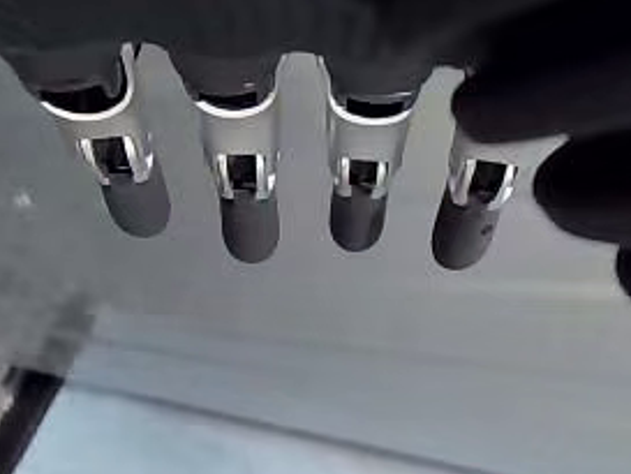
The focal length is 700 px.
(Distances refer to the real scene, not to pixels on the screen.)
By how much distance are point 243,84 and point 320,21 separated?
6.0cm

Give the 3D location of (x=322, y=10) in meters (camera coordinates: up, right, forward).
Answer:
(0.023, 0.001, 0.076)

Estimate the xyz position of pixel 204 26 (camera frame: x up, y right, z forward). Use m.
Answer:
(0.023, -0.012, 0.083)

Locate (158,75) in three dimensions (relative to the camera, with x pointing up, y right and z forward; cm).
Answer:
(5.3, -5.2, 25.2)

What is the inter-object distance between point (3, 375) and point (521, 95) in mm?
837

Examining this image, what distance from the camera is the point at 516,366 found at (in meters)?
0.318

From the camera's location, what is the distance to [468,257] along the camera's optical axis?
16.7cm

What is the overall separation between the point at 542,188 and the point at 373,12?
0.094 ft

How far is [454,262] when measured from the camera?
6.64 inches

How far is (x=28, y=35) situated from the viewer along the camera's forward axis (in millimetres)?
94

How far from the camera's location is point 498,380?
13.36 inches

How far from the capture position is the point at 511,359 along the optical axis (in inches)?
12.33

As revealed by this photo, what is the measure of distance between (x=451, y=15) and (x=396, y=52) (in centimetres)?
1.0

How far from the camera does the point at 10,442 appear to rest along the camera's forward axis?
0.798m

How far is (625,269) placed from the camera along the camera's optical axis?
0.080 metres

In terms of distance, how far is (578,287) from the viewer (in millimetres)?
247
